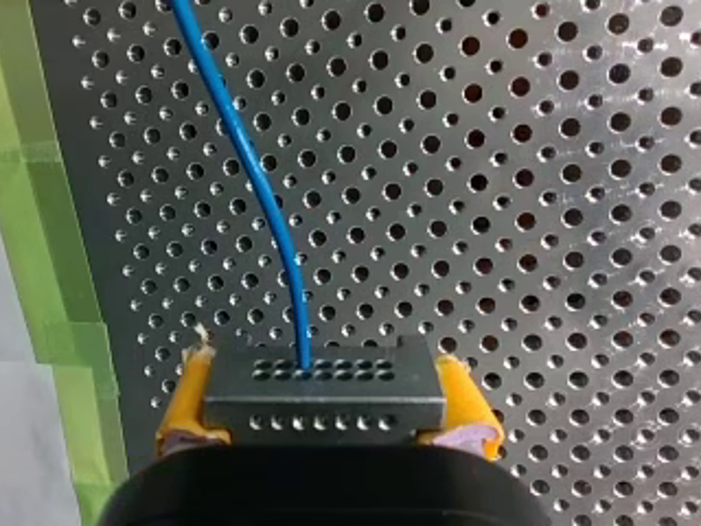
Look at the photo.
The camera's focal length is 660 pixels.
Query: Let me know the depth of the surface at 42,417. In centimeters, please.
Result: Approx. 40.0 cm
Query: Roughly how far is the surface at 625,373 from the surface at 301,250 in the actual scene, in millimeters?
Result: Approx. 170 mm
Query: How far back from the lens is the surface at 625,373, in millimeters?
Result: Approx. 328 mm
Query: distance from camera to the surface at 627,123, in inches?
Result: Approx. 11.6 in
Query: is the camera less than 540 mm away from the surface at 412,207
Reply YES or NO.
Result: YES
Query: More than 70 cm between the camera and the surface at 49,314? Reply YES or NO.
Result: NO
